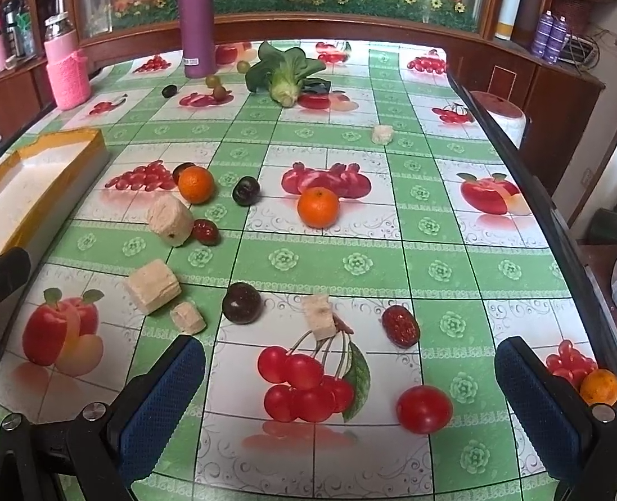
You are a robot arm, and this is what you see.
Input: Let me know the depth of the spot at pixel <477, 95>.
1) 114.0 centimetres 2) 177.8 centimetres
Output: 1
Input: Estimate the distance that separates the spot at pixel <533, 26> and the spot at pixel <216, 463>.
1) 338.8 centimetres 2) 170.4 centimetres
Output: 2
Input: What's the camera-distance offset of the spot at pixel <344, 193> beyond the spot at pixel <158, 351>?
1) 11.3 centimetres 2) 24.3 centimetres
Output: 1
